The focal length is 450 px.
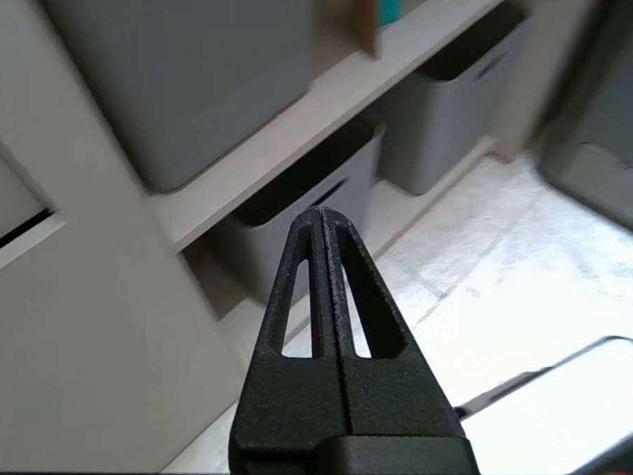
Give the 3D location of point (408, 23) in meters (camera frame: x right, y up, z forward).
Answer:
(0.123, 0.290, 0.624)

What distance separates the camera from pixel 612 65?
2.454 feet

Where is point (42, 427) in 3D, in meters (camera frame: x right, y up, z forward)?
(-0.267, -0.186, 0.416)

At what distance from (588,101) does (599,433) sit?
57.6 centimetres

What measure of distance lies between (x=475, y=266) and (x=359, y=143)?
1.234 feet

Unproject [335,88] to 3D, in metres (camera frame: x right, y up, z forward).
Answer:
(0.021, 0.183, 0.559)

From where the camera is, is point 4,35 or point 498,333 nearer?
point 4,35

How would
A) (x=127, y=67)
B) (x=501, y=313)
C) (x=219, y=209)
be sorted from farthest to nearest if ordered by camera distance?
(x=501, y=313), (x=219, y=209), (x=127, y=67)

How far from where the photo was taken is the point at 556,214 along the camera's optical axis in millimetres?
961

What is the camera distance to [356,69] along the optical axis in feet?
1.891

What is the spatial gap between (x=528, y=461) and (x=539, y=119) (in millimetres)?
711

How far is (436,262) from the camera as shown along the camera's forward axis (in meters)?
0.913

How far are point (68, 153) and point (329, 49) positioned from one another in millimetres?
419

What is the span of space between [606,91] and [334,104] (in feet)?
1.703

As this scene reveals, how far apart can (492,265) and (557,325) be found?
0.151m

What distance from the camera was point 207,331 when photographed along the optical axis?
1.781 feet

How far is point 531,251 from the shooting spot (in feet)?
3.011

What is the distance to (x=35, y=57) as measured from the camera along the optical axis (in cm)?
22.4

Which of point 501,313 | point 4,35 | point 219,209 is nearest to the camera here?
point 4,35

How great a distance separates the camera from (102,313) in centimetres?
38.3

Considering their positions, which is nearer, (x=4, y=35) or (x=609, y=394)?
(x=4, y=35)

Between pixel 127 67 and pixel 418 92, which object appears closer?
pixel 127 67

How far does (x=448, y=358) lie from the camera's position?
81.1cm
